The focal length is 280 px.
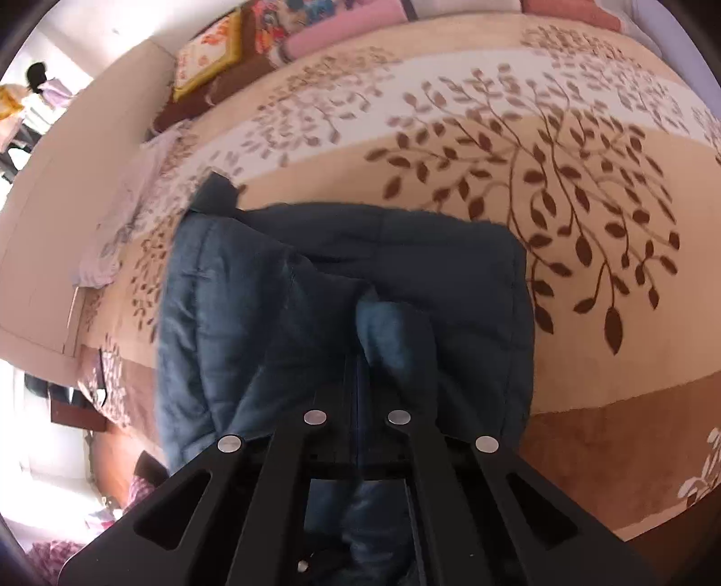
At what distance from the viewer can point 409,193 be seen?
270 millimetres

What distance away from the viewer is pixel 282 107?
0.478m

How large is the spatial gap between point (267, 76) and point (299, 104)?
40.3 centimetres

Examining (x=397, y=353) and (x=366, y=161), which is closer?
(x=397, y=353)

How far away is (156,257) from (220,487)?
1.910 feet

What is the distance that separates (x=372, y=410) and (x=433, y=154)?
0.930ft

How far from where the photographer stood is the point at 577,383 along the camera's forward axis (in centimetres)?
15.4

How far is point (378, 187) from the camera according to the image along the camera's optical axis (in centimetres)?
28.9

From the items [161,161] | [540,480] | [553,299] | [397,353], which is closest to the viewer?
[540,480]

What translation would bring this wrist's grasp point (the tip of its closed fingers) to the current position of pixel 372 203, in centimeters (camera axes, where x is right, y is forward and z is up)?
(1.3, 15.4, 13.3)

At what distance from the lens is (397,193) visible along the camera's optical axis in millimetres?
276

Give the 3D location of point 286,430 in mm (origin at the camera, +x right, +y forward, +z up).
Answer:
(-21, 72, -39)

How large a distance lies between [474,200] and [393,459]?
0.242 m

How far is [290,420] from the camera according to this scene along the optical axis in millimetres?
76

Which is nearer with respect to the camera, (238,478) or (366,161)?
(238,478)

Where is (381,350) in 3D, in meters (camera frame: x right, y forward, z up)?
(0.009, 0.109, -0.022)

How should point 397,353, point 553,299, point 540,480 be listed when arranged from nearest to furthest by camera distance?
point 540,480, point 397,353, point 553,299

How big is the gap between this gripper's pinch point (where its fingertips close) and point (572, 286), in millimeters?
184

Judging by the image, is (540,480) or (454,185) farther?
(454,185)

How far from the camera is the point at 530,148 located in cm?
23.2

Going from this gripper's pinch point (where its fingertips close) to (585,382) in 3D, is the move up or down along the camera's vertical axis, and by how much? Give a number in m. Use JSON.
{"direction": "down", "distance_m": 0.029}

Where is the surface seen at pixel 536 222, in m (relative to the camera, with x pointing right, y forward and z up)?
(0.159, 0.207, 0.065)

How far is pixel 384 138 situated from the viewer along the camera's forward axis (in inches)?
12.43

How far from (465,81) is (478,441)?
454mm

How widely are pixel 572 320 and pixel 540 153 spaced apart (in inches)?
7.25

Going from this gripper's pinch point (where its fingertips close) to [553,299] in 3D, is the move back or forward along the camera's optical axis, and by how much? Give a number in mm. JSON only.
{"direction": "forward", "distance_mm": 54}

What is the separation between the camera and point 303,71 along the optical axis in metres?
0.534
